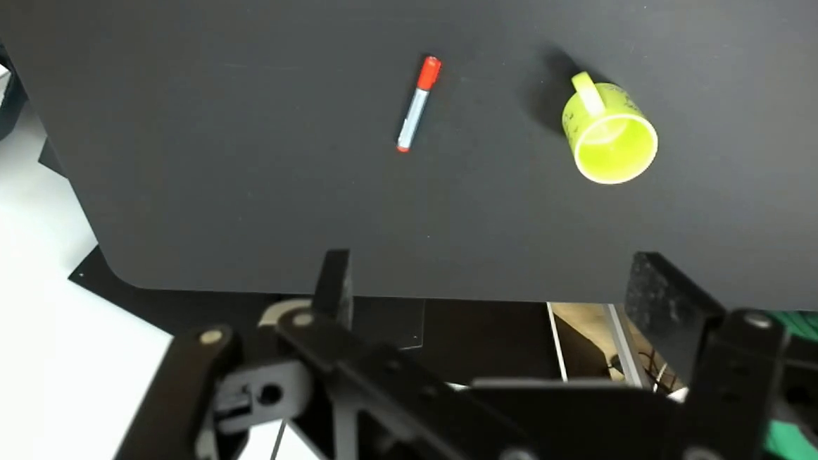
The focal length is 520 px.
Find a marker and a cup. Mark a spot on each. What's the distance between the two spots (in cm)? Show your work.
Marker: at (419, 103), depth ≈ 65.4 cm
Cup: at (607, 135), depth ≈ 62.1 cm
Difference in the image plane ≈ 23.0 cm
Depth difference = 65.4 − 62.1 = 3.3 cm
Straight-line distance = √(difference in the image plane² + depth difference²) = √(23.0² + 3.3²) = 23.2 cm
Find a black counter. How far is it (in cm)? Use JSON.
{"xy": [224, 179], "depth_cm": 76.7}
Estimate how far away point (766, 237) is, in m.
0.738
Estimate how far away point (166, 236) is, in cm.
84.6
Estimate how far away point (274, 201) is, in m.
0.783
